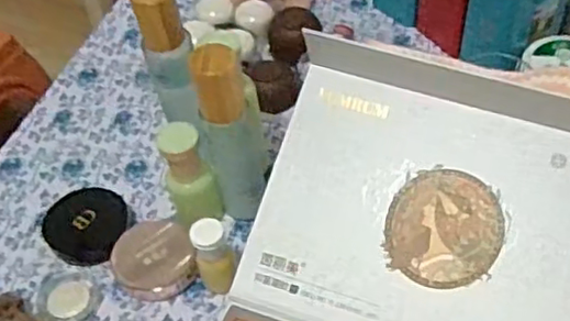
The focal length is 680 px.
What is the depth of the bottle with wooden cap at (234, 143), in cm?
55.3
